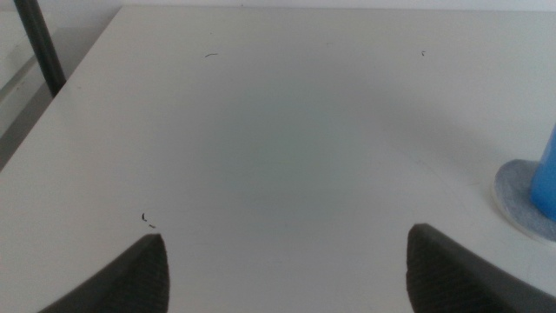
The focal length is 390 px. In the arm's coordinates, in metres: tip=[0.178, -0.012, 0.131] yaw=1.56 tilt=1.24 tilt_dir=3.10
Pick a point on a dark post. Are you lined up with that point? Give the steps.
Dark post: pixel (39, 48)
Spot straight below the gripper: below the image
Gap right in the image ≈ -0.227 m
Gap up in the image ≈ 0.295 m
Image right, in the arm's axes = (cos(yaw), sin(yaw)) = (cos(1.56), sin(1.56)) = (0.011, 1.000)
Image up, in the arm's axes = (-sin(yaw), cos(yaw)) = (-1.000, 0.011)
Move = gap right * image right + gap up * image up = -0.227 * (0.011, 1.000) + 0.295 * (-1.000, 0.011) = (-0.297, -0.224) m
New position = tip + move = (0.178, -0.012) + (-0.297, -0.224) = (-0.119, -0.236) m
Length of the move = sqrt((-0.297)^2 + (-0.224)^2) = 0.372 m
Lined up (within 0.02 m)? 0.372 >= 0.02, so no
